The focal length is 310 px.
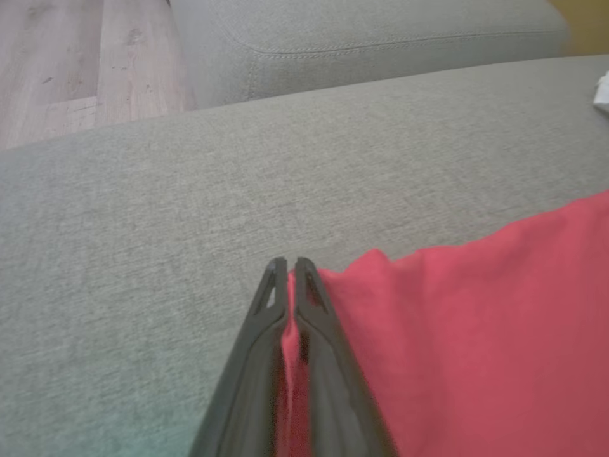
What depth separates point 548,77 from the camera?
253mm

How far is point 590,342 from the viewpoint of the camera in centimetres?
10.4

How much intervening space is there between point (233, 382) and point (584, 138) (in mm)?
239

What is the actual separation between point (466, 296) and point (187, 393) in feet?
0.33

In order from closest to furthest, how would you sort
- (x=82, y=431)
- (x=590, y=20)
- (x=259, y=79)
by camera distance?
(x=82, y=431) → (x=259, y=79) → (x=590, y=20)

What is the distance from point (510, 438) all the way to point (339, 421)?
0.07 metres

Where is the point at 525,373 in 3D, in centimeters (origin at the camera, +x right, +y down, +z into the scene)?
(7.1, 4.7, 9.8)

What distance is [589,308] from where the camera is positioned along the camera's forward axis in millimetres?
112

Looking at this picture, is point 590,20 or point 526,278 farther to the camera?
point 590,20

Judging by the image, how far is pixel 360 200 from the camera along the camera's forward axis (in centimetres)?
14.7

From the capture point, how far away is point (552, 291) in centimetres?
11.6

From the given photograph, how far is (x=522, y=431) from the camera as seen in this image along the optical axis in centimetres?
8.8

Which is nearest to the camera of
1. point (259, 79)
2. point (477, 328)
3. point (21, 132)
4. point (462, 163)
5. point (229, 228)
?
point (477, 328)

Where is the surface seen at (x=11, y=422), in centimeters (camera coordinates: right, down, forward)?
(-8.9, 5.9, 8.3)

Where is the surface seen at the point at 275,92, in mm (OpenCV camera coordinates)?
(-33, -155, 358)

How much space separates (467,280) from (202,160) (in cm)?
13.8

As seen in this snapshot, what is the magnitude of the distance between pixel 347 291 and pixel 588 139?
0.19 metres

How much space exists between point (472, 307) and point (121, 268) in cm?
13.3

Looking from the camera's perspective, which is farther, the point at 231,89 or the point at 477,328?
the point at 231,89

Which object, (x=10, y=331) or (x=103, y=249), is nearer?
(x=10, y=331)

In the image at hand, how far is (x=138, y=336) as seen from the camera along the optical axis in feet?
0.34

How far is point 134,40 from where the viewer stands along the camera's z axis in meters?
1.06

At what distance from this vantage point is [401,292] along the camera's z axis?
0.363 feet
